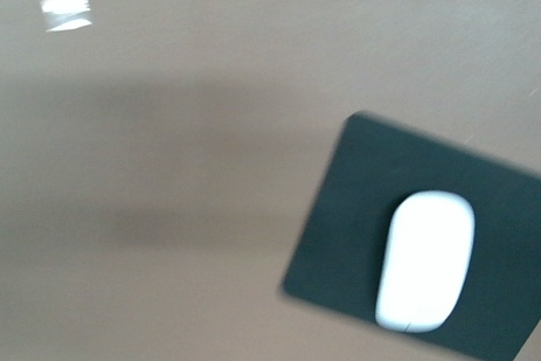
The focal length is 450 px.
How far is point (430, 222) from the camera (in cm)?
31.9
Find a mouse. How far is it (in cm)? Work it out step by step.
Location: (432, 224)
Edges: (384, 254), (466, 268)
Apparent span = √((466 - 384)² + (268 - 254)²) = 83 px
True span ≈ 6.0 cm
Depth = focal length × true span / apparent span = 450 × 6.0 / 83 = 32.5 cm
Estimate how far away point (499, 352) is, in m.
0.375
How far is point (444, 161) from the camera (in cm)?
32.7
